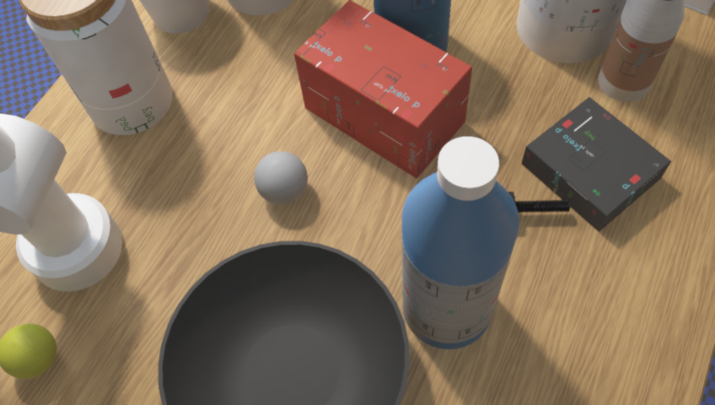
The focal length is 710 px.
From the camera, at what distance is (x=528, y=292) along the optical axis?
53.4 centimetres

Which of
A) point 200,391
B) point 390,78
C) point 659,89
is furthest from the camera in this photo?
point 659,89

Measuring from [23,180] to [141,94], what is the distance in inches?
6.31

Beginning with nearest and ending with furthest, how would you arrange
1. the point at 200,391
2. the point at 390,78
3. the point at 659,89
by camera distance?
the point at 200,391
the point at 390,78
the point at 659,89

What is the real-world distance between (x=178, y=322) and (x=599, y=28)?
415 millimetres

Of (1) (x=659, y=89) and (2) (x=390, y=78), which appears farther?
(1) (x=659, y=89)

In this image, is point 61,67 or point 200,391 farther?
point 61,67

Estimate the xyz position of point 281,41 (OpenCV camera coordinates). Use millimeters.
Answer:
(-72, -150, 667)

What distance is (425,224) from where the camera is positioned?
38.8cm

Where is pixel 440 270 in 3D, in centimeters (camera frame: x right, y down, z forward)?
(4.6, 3.8, 39.6)

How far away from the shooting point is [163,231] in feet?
1.892

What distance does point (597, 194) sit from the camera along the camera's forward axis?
539 mm

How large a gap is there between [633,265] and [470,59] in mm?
231

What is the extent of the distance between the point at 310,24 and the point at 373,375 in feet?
1.132

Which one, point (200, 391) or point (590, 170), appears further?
point (590, 170)

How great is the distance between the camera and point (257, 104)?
2.078 ft

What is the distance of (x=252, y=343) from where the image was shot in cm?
52.3

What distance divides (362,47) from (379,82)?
3.7cm

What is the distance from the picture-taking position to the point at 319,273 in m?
0.526

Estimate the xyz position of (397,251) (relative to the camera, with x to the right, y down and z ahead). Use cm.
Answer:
(3.1, 3.9, 55.6)

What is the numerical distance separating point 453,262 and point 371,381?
0.479 feet

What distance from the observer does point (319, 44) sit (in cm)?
56.5

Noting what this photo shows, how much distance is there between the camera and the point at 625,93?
60.2 centimetres
